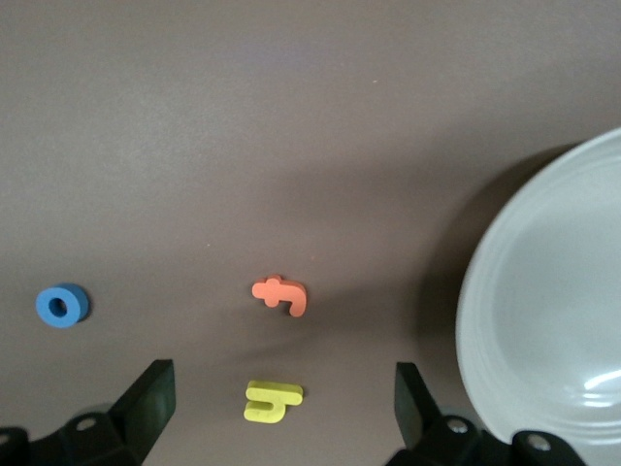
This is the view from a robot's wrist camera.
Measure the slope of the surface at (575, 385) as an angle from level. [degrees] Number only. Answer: 2
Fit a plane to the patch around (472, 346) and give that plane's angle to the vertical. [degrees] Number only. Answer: 38
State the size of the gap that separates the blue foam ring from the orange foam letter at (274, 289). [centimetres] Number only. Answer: 10
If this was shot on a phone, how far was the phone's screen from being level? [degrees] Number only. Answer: 12
